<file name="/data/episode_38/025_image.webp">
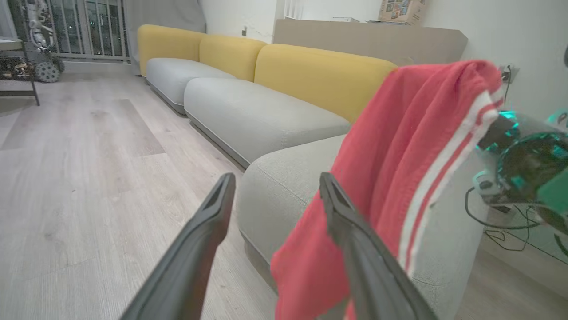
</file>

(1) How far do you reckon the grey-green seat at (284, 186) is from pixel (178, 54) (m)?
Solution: 2.7 m
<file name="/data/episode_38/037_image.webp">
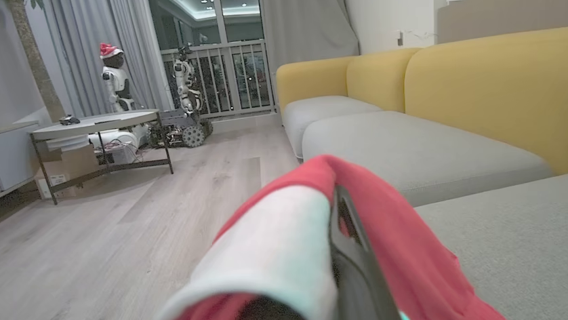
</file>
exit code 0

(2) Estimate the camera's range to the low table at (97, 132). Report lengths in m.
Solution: 2.3 m
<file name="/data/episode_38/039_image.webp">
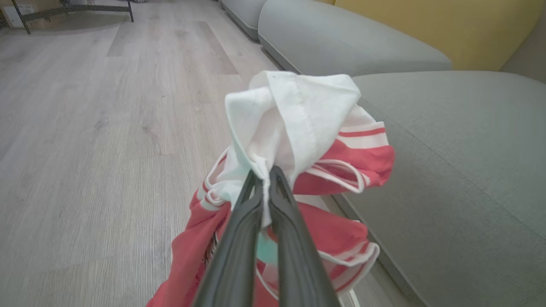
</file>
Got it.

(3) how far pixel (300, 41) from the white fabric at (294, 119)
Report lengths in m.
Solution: 1.1 m
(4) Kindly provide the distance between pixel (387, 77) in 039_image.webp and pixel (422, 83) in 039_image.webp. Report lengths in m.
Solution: 0.1 m
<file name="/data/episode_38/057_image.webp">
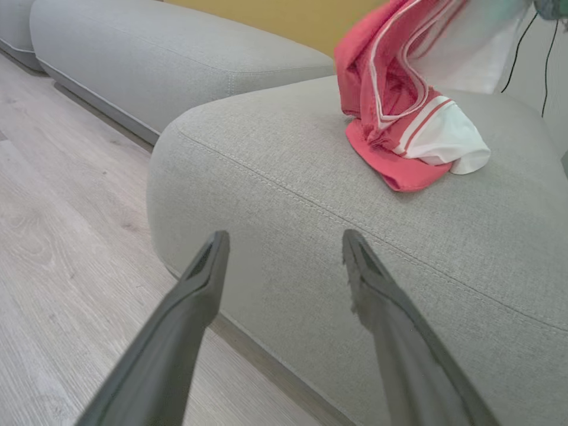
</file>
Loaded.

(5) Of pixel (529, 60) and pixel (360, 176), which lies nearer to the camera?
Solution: pixel (360, 176)
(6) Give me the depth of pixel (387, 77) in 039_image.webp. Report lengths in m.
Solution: 0.6 m
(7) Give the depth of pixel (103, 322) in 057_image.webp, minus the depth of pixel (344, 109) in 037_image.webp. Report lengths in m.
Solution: -1.6 m
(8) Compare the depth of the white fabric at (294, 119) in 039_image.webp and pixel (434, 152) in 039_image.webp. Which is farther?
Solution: pixel (434, 152) in 039_image.webp
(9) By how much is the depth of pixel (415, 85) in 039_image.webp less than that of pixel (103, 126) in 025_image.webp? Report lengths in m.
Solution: 0.9 m
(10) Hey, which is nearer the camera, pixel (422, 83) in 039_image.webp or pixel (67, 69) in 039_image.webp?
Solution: pixel (422, 83) in 039_image.webp
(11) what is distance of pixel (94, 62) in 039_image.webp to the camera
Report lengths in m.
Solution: 1.2 m
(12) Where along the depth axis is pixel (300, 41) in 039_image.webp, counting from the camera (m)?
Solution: 1.1 m
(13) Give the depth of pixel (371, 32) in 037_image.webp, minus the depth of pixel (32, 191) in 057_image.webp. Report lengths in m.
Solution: 2.5 m
